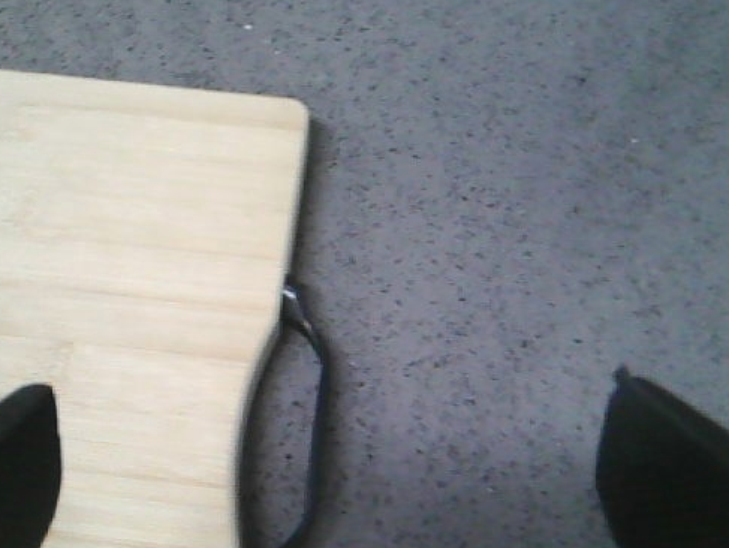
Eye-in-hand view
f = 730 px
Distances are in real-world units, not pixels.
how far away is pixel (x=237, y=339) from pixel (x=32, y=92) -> 14.4 centimeters
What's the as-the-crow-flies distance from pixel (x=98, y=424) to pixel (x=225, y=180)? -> 10.0 centimeters
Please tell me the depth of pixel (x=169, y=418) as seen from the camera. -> 23.5 centimeters
